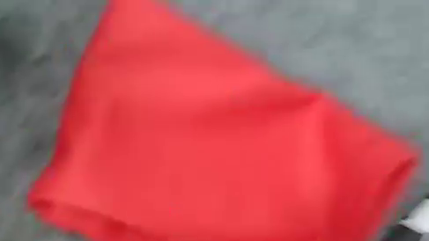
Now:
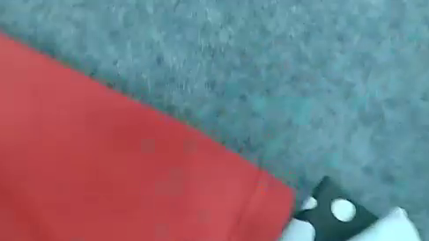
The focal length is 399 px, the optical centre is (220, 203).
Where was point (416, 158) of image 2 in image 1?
out of view
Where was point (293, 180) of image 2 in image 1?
out of view
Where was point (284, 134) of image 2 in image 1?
out of view
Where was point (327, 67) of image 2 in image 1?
out of view
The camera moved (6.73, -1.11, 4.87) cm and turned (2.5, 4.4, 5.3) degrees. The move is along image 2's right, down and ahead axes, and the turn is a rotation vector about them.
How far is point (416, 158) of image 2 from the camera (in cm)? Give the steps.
Match in image 1: out of view, so can't triangulate
Depth ≈ 20.2 cm
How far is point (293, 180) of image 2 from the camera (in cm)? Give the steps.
Match in image 1: out of view, so can't triangulate
Depth ≈ 19.4 cm
